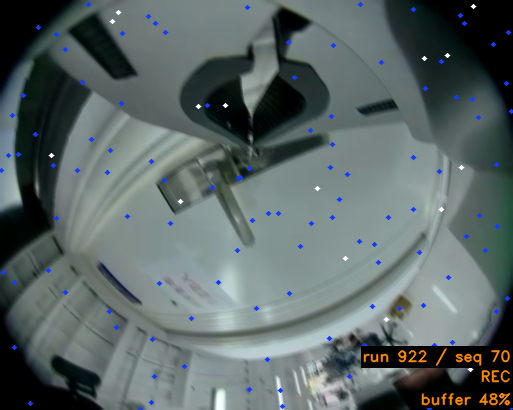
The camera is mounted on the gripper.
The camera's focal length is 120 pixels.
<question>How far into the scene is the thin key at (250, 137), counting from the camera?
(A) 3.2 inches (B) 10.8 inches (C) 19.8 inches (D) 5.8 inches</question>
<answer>A</answer>
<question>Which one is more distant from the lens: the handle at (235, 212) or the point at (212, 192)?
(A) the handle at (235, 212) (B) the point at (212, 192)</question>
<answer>B</answer>
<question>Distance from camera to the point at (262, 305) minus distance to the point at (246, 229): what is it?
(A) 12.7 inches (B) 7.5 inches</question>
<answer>B</answer>
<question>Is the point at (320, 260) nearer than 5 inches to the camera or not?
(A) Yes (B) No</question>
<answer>B</answer>
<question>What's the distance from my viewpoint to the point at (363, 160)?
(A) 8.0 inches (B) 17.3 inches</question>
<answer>A</answer>
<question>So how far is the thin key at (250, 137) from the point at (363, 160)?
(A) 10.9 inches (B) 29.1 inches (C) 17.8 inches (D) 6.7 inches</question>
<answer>A</answer>
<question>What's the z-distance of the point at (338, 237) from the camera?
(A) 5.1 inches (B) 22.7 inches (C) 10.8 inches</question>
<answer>C</answer>
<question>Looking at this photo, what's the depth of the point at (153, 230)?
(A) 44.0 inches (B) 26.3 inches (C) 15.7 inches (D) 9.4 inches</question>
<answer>D</answer>
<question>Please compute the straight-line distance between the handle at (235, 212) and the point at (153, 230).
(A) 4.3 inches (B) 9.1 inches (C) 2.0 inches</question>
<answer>B</answer>
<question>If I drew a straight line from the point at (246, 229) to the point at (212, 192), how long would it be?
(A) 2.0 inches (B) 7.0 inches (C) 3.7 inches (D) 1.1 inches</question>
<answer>C</answer>
